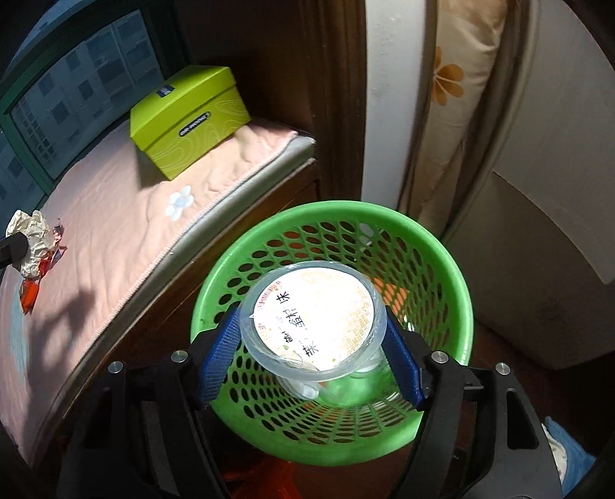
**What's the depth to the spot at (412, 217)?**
approx. 73.1 centimetres

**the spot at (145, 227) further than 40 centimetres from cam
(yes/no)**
no

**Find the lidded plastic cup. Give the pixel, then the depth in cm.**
(313, 311), 10.5 centimetres

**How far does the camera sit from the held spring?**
can't see any held spring

